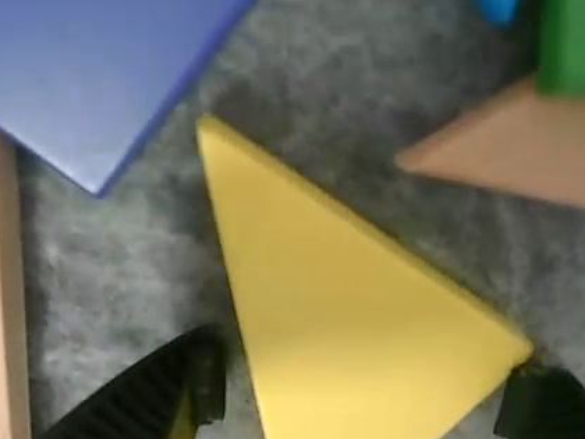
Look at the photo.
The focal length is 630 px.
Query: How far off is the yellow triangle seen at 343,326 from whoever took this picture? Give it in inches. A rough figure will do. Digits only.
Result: 4
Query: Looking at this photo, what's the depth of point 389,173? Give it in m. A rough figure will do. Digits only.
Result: 0.10
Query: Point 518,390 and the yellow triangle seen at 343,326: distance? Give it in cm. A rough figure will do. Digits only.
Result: 3
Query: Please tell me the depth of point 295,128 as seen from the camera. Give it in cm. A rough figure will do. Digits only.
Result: 10
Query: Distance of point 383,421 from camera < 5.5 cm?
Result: No.
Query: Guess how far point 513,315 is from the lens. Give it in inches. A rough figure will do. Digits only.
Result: 5
